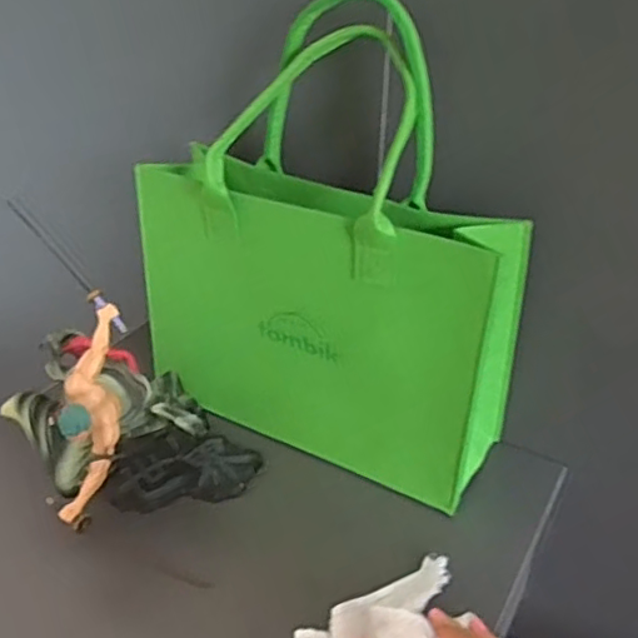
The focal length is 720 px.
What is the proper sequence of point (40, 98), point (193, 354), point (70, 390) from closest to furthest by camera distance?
point (70, 390)
point (193, 354)
point (40, 98)

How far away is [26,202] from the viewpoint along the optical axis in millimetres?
1557

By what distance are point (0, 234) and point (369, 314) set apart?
4.040 feet

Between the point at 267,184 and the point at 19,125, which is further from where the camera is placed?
the point at 19,125

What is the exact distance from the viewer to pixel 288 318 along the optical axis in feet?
2.162

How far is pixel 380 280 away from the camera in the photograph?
0.583m

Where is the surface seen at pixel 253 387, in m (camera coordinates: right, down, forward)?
(-0.066, 0.068, 0.717)

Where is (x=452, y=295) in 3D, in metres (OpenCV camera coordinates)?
(0.103, -0.018, 0.551)

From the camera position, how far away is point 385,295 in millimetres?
589

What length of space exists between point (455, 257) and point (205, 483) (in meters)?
0.313

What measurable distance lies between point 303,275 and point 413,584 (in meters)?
0.271

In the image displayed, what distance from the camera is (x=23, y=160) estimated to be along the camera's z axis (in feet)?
4.960

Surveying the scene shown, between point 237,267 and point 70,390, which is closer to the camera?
point 70,390

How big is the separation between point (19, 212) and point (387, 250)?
1.243m

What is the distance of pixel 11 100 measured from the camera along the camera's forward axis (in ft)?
4.721

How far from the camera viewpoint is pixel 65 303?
5.510 feet

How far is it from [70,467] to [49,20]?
1054mm

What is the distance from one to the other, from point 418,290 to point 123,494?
32.5 cm

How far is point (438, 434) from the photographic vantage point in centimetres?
61.8

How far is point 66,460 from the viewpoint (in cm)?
59.9

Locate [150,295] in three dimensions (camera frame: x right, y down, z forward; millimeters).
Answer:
(-170, -23, 724)

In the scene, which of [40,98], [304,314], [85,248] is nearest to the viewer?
[304,314]
